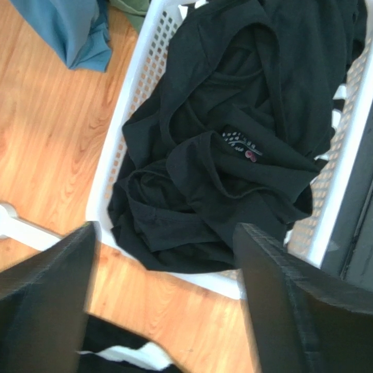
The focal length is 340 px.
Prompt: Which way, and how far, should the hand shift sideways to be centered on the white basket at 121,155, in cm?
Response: 6.1 centimeters left

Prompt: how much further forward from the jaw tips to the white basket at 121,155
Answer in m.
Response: about 0.222 meters

